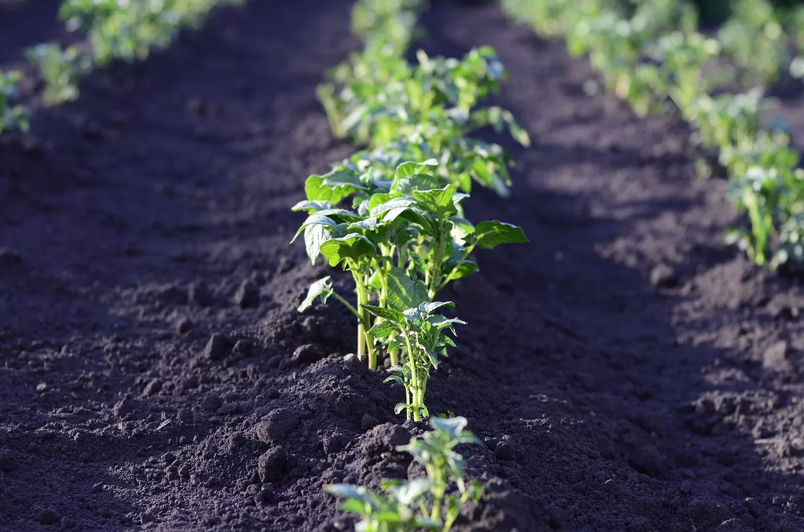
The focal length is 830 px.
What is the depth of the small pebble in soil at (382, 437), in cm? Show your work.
Opposite edges: (360, 448), (408, 431)
Real size ≈ 15.5 cm
Size in the image = sqrt((408 - 360)^2 + (448 - 431)^2) = 51 px
Distance from the camera = focal length * real size / size in the image = 830 * 15.5 / 51 = 252.3 cm
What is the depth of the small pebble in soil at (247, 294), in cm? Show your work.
Opposite edges: (246, 280), (246, 308)
Real size ≈ 13.9 cm
Size in the image = 308 - 280 = 28 px
Distance from the camera = focal length * real size / size in the image = 830 * 13.9 / 28 = 412.0 cm
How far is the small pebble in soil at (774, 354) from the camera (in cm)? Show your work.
Opposite edges: (777, 341), (777, 372)
Real size ≈ 14.8 cm
Size in the image = 372 - 341 = 31 px
Distance from the camera = focal length * real size / size in the image = 830 * 14.8 / 31 = 396.3 cm
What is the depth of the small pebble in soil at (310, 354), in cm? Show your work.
Opposite edges: (291, 357), (324, 352)
Real size ≈ 13.1 cm
Size in the image = sqrt((324 - 291)^2 + (357 - 352)^2) = 33 px
Distance from the camera = focal length * real size / size in the image = 830 * 13.1 / 33 = 329.5 cm
